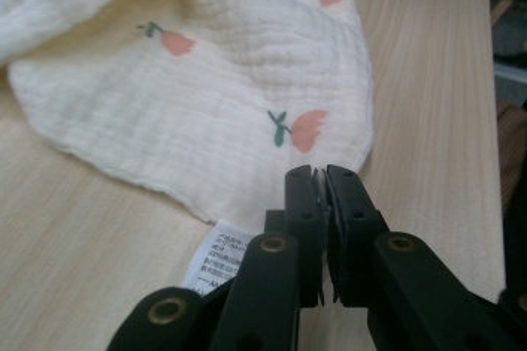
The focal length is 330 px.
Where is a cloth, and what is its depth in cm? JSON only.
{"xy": [200, 90], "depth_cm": 12.2}
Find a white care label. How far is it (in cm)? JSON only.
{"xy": [218, 256], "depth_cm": 9.1}
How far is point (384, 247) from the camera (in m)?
0.066
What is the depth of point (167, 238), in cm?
10.8
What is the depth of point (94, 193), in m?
0.114
